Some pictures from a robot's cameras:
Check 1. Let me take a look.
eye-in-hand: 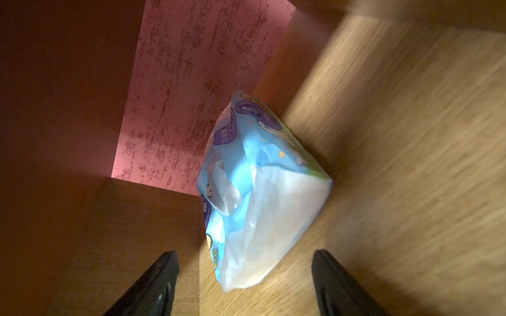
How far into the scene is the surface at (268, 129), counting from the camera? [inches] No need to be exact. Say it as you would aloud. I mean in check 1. Five inches
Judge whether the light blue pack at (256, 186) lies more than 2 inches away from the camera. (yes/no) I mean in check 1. Yes
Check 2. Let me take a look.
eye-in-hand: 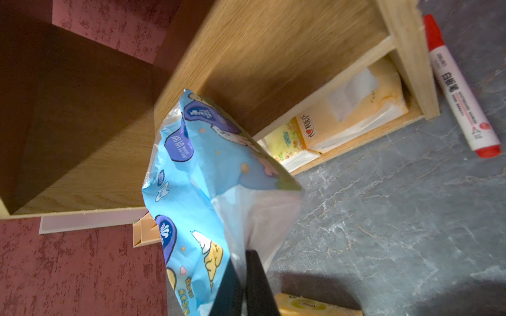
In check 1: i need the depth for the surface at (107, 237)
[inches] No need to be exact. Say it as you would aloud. Nine inches
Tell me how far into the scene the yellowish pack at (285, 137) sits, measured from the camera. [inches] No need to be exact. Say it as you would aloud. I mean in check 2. Ten inches
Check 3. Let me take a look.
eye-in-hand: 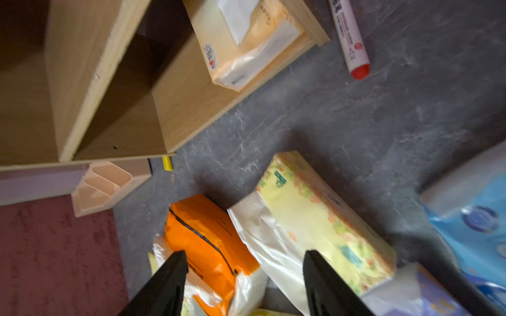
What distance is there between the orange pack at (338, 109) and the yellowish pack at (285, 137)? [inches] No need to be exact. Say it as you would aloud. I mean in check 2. Three inches
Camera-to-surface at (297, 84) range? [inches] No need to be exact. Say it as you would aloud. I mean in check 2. Five inches
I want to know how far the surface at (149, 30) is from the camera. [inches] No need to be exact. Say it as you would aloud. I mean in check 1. Ten inches
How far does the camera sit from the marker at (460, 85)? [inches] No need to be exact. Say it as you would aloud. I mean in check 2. Seven inches
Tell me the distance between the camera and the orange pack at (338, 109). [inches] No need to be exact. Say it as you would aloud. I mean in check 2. Eight inches
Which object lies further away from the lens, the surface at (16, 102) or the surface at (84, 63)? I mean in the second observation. The surface at (84, 63)
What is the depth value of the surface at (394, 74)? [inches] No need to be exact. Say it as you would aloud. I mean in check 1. Four inches
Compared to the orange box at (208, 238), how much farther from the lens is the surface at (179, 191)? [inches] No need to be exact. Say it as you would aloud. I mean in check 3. Five inches
